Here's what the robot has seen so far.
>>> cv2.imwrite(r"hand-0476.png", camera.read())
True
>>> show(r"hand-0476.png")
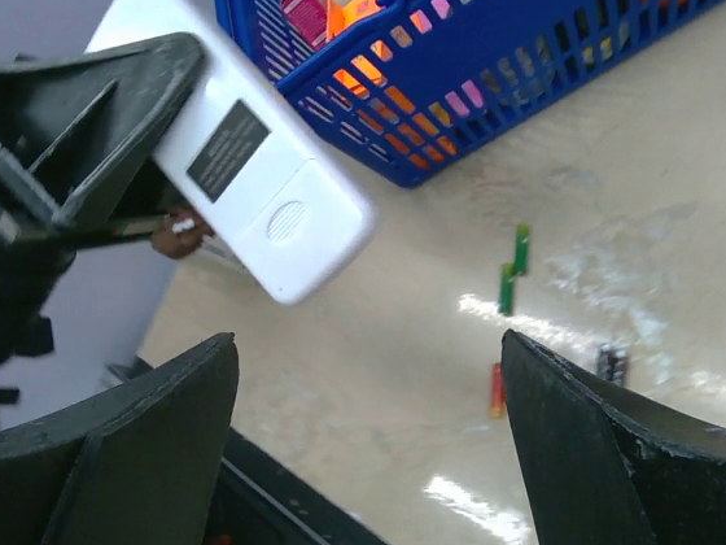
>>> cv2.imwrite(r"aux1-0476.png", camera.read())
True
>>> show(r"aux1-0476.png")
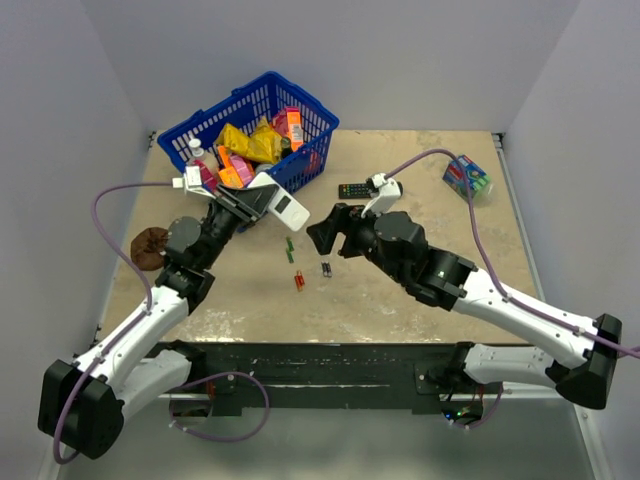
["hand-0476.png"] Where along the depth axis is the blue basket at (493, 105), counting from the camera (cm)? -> 44.0
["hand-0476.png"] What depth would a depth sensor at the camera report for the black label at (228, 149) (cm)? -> 18.8
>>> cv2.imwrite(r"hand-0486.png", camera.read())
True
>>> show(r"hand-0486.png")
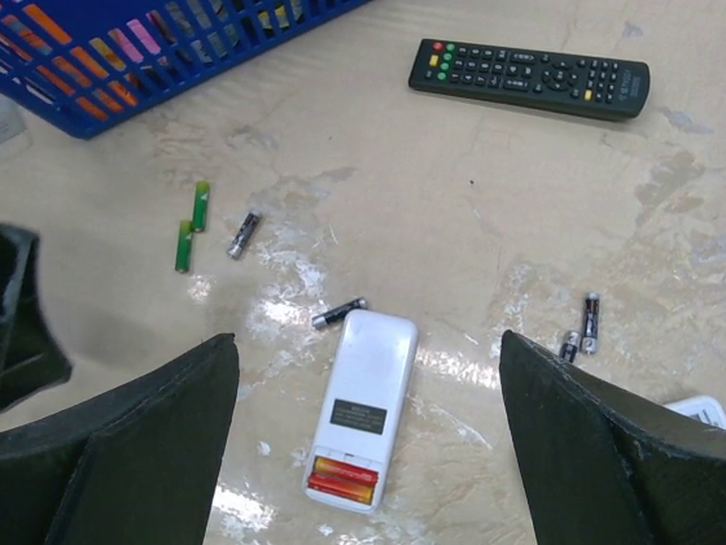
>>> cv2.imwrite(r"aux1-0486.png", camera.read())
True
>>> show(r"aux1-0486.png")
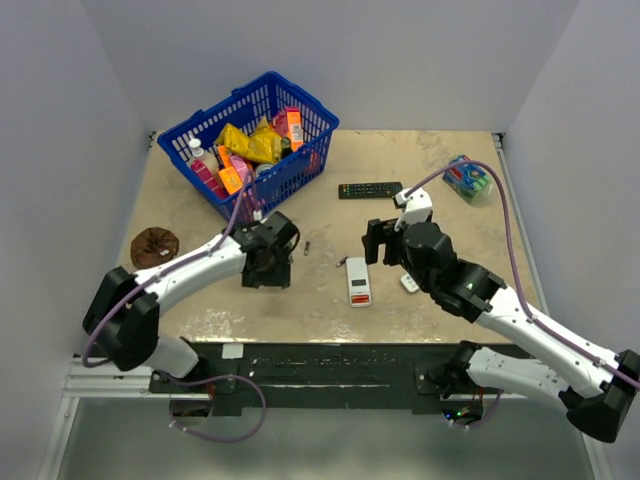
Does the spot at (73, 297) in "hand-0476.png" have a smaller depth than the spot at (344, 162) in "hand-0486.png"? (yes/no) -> no
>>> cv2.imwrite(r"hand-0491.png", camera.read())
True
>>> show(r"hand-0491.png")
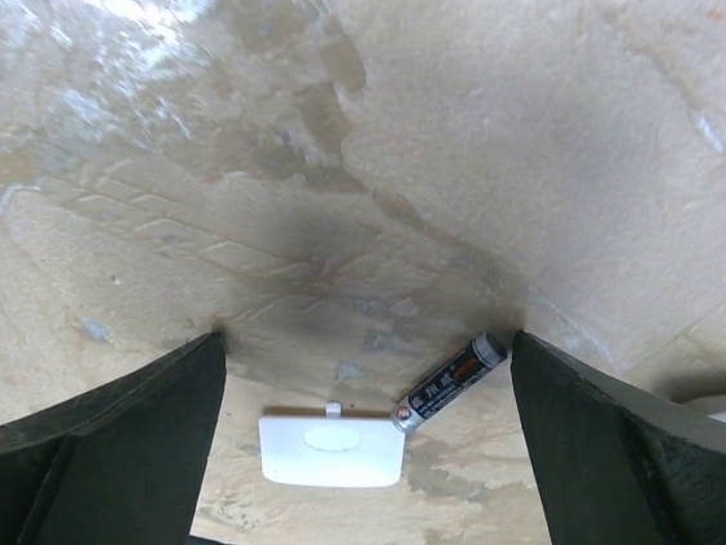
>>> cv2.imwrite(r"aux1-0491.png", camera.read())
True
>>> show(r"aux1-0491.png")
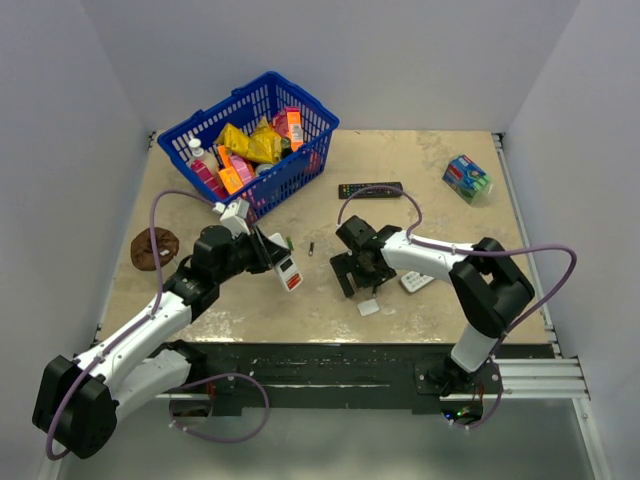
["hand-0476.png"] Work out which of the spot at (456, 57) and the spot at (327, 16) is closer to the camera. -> spot at (456, 57)
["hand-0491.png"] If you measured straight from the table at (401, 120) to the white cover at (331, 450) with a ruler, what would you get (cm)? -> 11.9
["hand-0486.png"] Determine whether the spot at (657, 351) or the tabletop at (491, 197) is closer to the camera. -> spot at (657, 351)
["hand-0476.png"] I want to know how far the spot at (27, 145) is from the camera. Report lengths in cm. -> 20.1
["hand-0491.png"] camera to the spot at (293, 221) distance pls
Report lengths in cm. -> 12.7
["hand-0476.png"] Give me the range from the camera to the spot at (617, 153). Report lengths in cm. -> 41.6
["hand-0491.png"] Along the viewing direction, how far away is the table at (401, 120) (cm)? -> 11.2
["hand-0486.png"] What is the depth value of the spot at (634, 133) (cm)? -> 40.1
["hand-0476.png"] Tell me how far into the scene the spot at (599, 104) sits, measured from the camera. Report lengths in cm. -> 44.0
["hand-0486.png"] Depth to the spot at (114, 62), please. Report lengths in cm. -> 41.2
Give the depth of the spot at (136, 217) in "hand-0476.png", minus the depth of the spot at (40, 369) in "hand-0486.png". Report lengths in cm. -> -8.3
